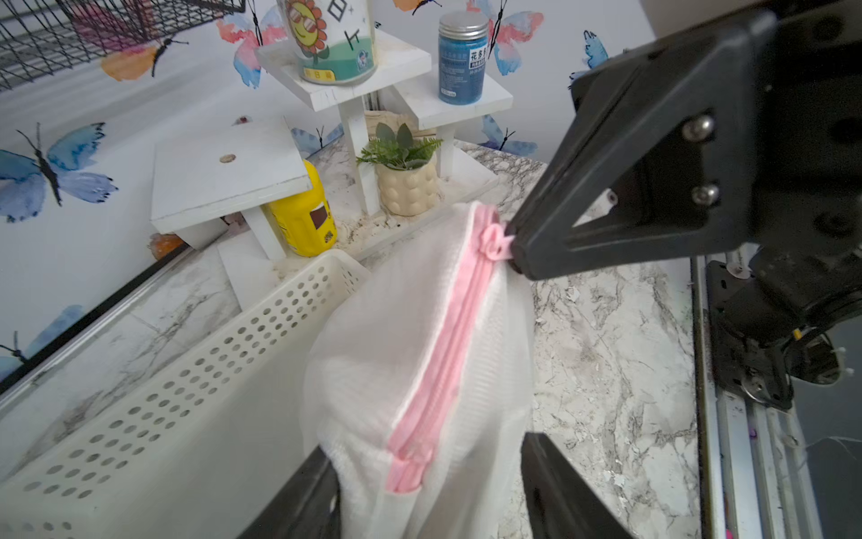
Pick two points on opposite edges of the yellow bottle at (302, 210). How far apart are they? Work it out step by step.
Physical size: about 7.0 cm
Edge pixels: (277, 224), (326, 199)
Size in pixels = sqrt((326 - 277)^2 + (224 - 199)^2) = 55 px
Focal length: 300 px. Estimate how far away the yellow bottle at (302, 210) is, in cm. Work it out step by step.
Depth = focal length * physical size / size in pixels = 300 * 7.0 / 55 = 38.2 cm
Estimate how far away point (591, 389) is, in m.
0.357
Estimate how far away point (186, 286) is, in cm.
43.7
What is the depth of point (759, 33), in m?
0.075
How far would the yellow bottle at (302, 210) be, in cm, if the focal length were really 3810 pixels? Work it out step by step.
Depth = focal length * physical size / size in pixels = 3810 * 7.0 / 55 = 484.9 cm
